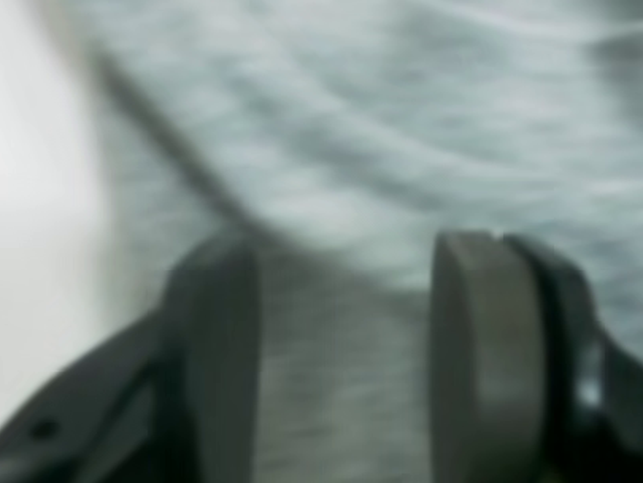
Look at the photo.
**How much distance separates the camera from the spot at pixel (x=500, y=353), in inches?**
3.5 inches

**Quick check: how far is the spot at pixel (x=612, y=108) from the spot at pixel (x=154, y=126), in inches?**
3.8 inches

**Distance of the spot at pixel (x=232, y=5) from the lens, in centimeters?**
18.9 centimeters

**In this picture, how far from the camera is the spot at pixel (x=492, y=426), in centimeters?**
8.6 centimeters

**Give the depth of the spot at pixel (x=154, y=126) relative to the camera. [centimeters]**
19.3 centimeters

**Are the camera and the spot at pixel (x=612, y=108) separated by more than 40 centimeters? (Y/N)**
N

